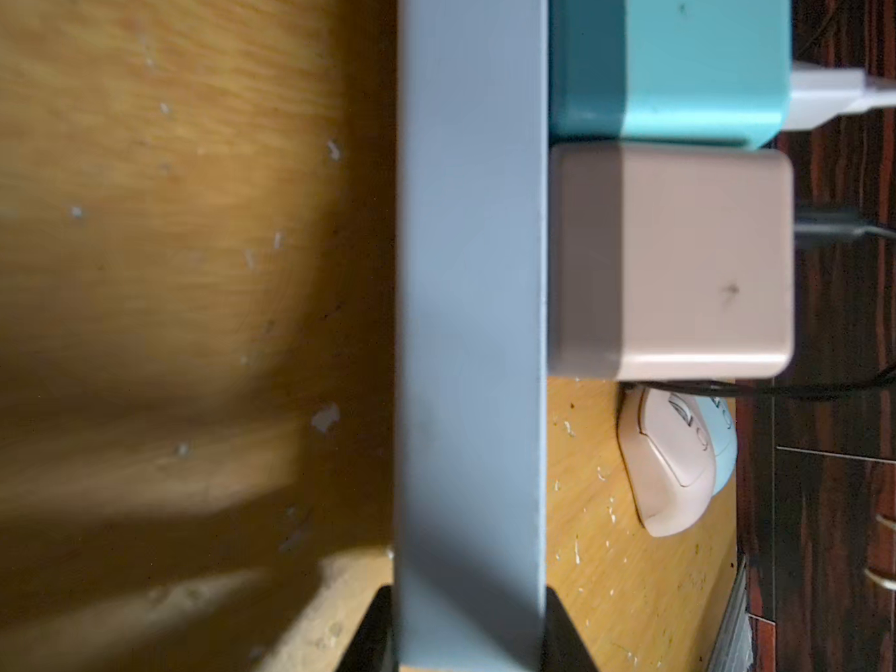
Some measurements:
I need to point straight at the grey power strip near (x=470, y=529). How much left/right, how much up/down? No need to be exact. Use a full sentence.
Centering the claw on the grey power strip means moving it 2 mm to the right and 26 mm up.
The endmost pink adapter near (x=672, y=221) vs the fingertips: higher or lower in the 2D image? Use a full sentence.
In the 2D image, the endmost pink adapter near (x=672, y=221) appears higher than the fingertips.
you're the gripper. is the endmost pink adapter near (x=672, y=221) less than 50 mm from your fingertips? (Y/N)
N
